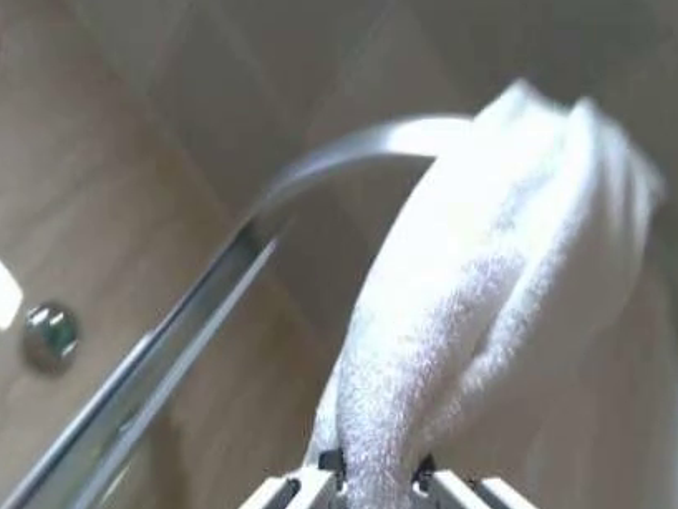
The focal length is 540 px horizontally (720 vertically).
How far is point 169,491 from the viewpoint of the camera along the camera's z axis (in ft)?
3.212

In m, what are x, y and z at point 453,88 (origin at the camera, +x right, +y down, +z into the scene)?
(0.205, -0.223, 0.978)

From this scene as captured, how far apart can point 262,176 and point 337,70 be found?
0.264 metres

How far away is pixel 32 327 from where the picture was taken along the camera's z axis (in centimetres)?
92.6

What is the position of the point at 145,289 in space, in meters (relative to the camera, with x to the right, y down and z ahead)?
(-0.396, 0.054, 1.098)

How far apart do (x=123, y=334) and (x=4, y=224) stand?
0.250m

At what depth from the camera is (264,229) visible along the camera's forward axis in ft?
2.574

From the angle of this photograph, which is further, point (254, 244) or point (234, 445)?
point (234, 445)

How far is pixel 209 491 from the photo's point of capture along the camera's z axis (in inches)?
40.45

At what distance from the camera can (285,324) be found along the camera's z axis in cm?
130.9

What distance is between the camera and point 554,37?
0.880 meters

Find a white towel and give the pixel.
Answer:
(474,284)

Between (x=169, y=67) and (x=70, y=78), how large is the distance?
0.210 meters

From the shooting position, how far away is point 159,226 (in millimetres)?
1181

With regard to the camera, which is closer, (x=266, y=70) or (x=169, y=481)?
(x=169, y=481)

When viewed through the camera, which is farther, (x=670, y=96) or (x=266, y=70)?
(x=266, y=70)

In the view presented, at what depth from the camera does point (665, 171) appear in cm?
86.7

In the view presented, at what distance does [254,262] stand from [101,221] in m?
0.539
